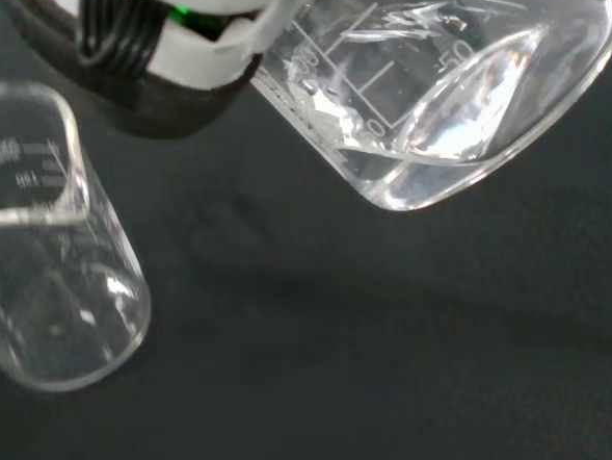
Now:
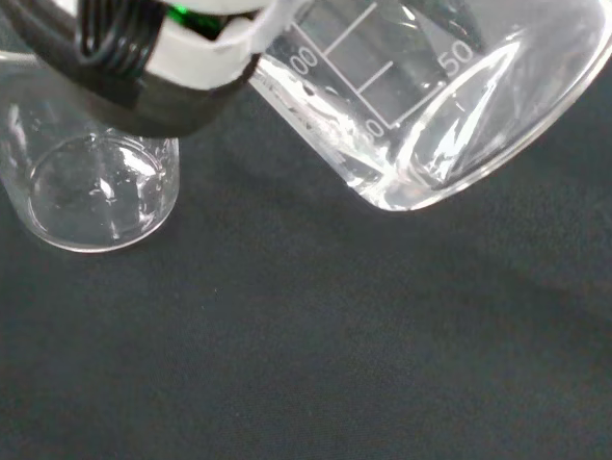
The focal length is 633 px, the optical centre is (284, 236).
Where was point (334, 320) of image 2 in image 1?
[324, 400]
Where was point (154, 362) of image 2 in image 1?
out of view
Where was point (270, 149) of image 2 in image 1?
[237, 242]
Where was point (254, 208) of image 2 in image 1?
[229, 304]
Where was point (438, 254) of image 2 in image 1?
[421, 308]
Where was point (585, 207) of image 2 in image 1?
[564, 226]
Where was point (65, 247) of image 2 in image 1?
[51, 385]
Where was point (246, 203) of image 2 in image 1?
[221, 301]
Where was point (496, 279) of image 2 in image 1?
[484, 321]
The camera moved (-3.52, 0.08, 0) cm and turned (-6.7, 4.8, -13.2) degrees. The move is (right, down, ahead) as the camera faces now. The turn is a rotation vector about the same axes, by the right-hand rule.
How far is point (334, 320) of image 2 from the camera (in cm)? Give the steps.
In image 1: (324, 400)
Lens distortion: small
With the camera's turn undone = (324, 400) rotated by (6.7, -4.8, 13.2) degrees = (242, 322)
Disparity in x = 242 - 334 = -92 px
Pixels from centre = 242 - 284 = -42 px
Depth = (focal length · move right - pixels from centre · move ahead) / disparity = (633 · (-3.52) - (-42) · 0) / (-92) = (-2228.16 - 0) / (-92) = -2228.16 / (-92) = 24.2 cm
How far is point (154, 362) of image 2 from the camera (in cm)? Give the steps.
In image 1: out of view, so can't triangulate
Depth by eye ≈ 22.5 cm
